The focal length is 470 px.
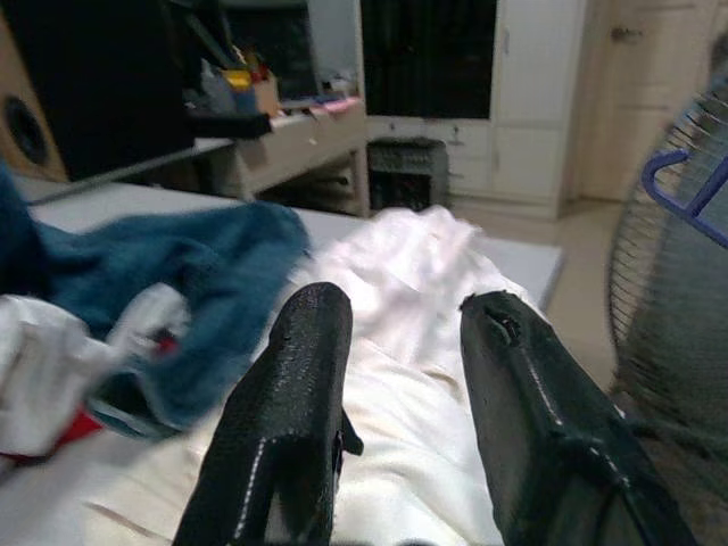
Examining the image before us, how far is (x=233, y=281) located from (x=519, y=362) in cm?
23.2

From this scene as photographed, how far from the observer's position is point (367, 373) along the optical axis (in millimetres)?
242

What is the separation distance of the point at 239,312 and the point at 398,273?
0.113 metres

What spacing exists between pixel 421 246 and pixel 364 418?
0.176m

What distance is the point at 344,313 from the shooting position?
0.088m

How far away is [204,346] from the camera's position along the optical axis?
0.765 ft

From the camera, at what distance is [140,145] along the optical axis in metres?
0.881

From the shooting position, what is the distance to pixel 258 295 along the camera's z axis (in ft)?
0.900

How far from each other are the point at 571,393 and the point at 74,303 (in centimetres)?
30.4

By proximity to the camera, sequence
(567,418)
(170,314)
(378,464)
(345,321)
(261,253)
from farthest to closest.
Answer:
(261,253) > (170,314) > (378,464) > (345,321) > (567,418)

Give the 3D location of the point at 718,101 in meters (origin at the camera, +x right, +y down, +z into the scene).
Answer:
(0.283, -0.139, 0.358)

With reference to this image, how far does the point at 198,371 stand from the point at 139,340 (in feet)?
0.132

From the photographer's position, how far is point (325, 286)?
0.309ft

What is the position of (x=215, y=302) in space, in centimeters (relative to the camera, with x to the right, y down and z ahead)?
(-8.5, 1.5, 25.9)

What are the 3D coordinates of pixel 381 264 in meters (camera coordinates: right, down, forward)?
(0.012, -0.008, 0.324)

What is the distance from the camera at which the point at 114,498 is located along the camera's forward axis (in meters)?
0.194

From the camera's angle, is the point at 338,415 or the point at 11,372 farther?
the point at 11,372

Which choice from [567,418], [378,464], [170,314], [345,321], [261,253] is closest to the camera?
[567,418]

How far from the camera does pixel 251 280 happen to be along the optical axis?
11.20 inches

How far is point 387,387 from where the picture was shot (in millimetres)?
232

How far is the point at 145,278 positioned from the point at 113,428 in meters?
0.102

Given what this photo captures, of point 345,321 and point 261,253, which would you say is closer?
point 345,321

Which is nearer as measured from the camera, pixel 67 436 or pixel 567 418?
pixel 567 418
